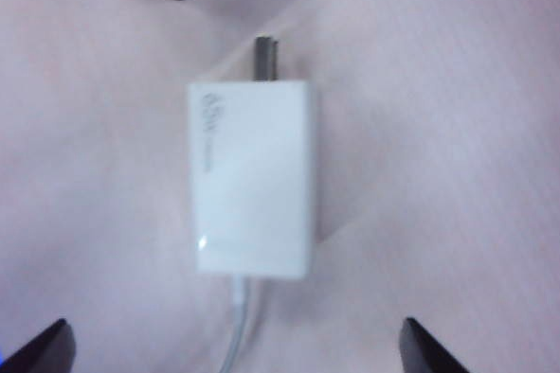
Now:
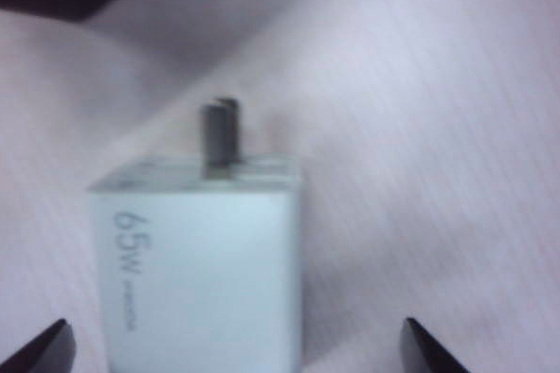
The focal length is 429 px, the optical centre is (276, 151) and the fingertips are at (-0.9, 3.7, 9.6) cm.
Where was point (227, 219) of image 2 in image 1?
[268, 97]
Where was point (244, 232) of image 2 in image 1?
[278, 105]
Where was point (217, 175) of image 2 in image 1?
[263, 79]
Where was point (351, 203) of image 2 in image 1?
[352, 117]
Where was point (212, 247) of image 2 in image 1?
[259, 115]
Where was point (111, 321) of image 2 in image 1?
[195, 166]
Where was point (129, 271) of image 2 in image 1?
[208, 132]
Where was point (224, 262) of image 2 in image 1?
[265, 125]
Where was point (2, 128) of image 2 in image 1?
[131, 66]
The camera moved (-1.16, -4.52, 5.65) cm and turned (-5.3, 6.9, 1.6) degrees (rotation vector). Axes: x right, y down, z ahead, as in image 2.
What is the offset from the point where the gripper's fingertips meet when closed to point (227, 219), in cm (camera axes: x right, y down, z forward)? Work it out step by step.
Same point in image 1: (268, 97)
Lens distortion: small
With the camera's turn undone = (268, 97) rotated by (5.3, -6.9, -1.6) degrees = (213, 56)
Disparity in y = 56 - 219 = -163 px
Pixels from centre = 56 - 151 = -95 px
Depth = (focal length × move down - pixels from centre × move ahead) / disparity = (429 × (-4.52) - (-95) × 5.65) / (-163) = (-1939.08 - (-536.75)) / (-163) = -1402.33 / (-163) = 8.6 cm
Right of the camera = (x - centre x) × depth / focal length = (227 - 276) × 8.6 / 429 = -1.0 cm
Down from the camera = (y - centre y) × depth / focal length = (219 - 151) × 8.6 / 429 = 1.4 cm
From the fingertips = (right, down, depth) - fingertips = (-1.0, 1.4, 8.6) - (-0.9, 3.7, 9.6) = (-0.1, -2.3, -1.0) cm
Between the fingers? no
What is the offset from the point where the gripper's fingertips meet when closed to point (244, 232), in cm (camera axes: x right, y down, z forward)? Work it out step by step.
Same point in image 1: (278, 105)
Lens distortion: small
With the camera's turn undone = (278, 105) rotated by (5.3, -6.9, -1.6) degrees = (224, 65)
Disparity in y = 65 - 232 = -167 px
Pixels from centre = 65 - 151 = -86 px
Depth = (focal length × move down - pixels from centre × move ahead) / disparity = (429 × (-4.52) - (-86) × 5.65) / (-167) = (-1939.08 - (-485.9)) / (-167) = -1453.18 / (-167) = 8.7 cm
Right of the camera = (x - centre x) × depth / focal length = (244 - 276) × 8.7 / 429 = -0.6 cm
Down from the camera = (y - centre y) × depth / focal length = (232 - 151) × 8.7 / 429 = 1.6 cm
From the fingertips = (right, down, depth) - fingertips = (-0.6, 1.6, 8.7) - (-0.9, 3.7, 9.6) = (0.3, -2.1, -0.9) cm
Between the fingers? no
